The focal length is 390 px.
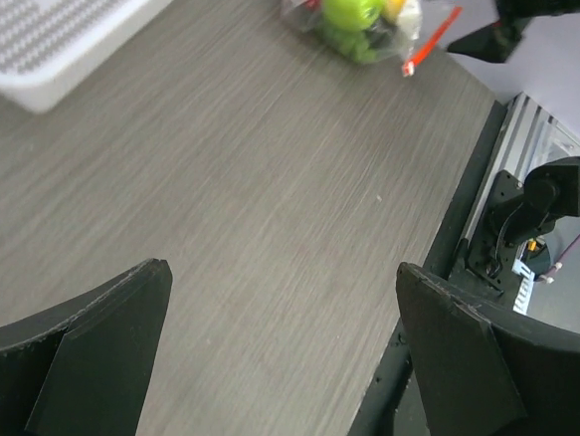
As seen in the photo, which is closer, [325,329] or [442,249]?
[325,329]

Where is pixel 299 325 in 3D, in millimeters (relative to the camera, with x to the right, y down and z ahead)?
(11, 117, 426)

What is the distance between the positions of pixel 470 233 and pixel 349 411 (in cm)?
30.5

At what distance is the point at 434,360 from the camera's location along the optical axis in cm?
11.1

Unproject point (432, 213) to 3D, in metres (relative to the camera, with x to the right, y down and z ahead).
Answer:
(0.200, -0.006, 0.548)

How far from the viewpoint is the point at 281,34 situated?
56.6 centimetres

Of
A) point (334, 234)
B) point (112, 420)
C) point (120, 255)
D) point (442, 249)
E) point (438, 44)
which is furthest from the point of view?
point (438, 44)

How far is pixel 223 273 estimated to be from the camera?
0.417 metres

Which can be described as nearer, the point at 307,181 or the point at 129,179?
the point at 129,179

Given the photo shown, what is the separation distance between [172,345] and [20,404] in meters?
0.330

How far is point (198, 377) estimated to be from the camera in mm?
373

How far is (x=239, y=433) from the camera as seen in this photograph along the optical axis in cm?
36.9

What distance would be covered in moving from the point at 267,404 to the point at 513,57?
0.703 metres

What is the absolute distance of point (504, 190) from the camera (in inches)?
23.71

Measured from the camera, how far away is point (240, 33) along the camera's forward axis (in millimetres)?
539

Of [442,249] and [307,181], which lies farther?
[442,249]

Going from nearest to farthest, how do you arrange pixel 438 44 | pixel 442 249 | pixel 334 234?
pixel 334 234 → pixel 442 249 → pixel 438 44

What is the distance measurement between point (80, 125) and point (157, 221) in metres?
0.134

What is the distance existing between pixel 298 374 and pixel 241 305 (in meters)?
0.095

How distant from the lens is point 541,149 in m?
0.684

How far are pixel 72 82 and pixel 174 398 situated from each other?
33.6 centimetres

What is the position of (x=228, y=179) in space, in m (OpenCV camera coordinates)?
(-0.072, -0.045, 0.457)

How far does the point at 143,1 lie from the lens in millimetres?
373
